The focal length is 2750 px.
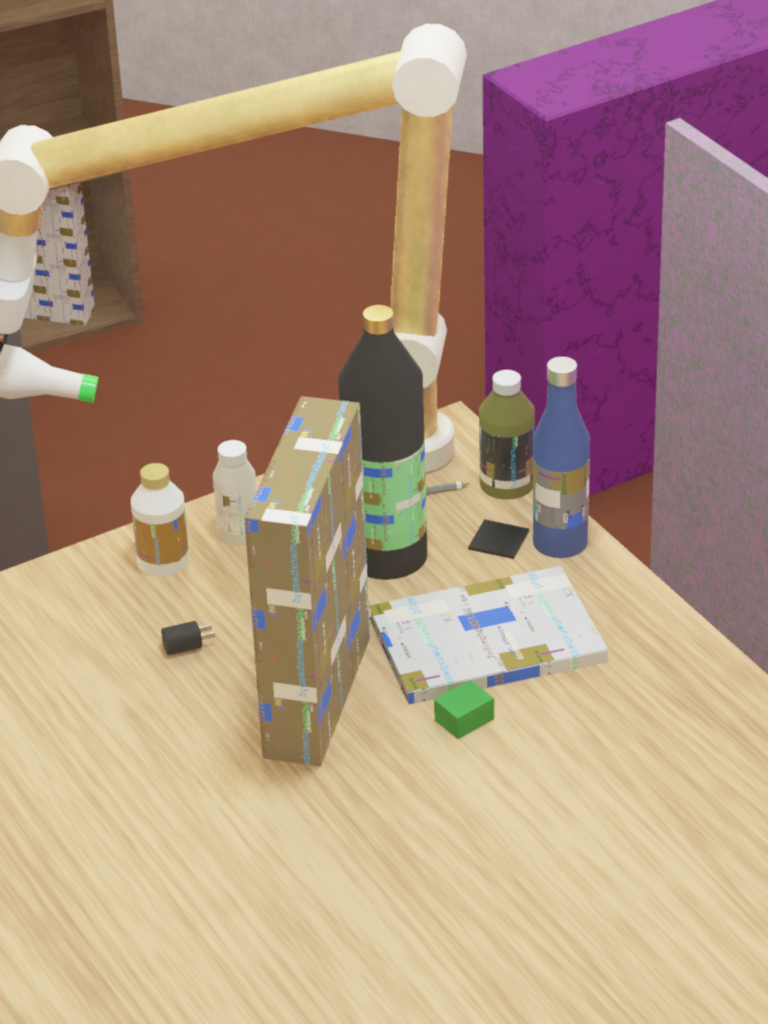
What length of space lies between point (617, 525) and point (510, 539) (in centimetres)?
149.6

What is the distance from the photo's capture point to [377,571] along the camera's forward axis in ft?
9.67

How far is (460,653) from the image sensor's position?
2824 mm

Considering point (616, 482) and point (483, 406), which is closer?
point (483, 406)

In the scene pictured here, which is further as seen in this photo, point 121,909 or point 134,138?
point 134,138

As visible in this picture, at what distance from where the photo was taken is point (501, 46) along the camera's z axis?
5.29 meters

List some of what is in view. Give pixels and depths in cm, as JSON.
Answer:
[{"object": "bottle", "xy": [233, 491], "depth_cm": 296.3}, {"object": "tile", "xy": [498, 539], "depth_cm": 299.5}]

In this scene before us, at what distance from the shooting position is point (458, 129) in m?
5.44

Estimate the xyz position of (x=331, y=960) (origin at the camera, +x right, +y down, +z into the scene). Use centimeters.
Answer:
(-4.8, 40.8, 250.8)

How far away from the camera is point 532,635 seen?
2.84m

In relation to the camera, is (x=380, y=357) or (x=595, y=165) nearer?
(x=380, y=357)

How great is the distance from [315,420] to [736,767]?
53.4 centimetres

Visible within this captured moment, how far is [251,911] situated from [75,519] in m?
2.04

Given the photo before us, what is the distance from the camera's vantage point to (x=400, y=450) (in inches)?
112.36

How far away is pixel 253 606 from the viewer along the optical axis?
8.569 feet

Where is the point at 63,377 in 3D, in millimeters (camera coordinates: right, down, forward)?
(-365, -153, 3136)

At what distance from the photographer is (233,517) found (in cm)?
298.4

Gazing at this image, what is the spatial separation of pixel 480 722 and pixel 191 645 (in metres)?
0.32
